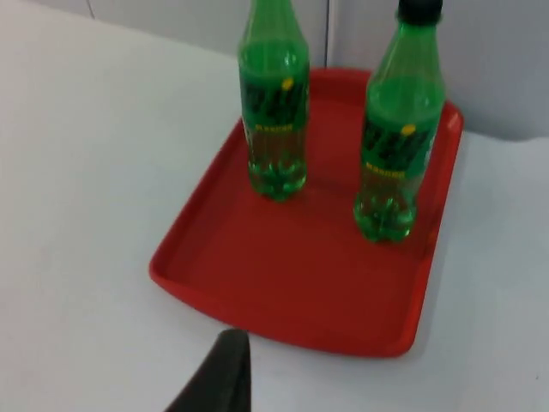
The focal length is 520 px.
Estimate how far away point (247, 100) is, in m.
0.481
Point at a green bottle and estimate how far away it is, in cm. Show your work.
Location: (405, 93)
Opposite edges: (365, 116), (437, 123)
Size in the image = √((437 − 365)² + (123 − 116)²) = 72 px
True size ≈ 5.7 cm
Distance = focal length × true size / size in the image = 520 × 5.7 / 72 = 41.2 cm
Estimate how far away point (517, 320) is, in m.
0.468
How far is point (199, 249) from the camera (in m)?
0.531
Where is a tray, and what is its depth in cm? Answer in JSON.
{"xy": [288, 272], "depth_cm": 50.8}
